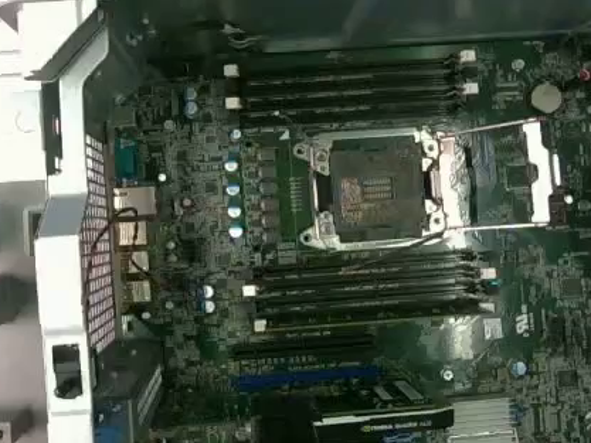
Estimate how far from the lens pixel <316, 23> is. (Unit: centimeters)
31.6 cm or so.
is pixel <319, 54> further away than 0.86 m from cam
no
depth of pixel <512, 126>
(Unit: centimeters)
Roughly 37.6 cm from the viewpoint.
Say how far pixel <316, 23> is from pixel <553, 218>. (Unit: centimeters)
17.6 cm or so.
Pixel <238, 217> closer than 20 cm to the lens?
no
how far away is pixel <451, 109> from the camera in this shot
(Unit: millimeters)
Roughly 371 mm.
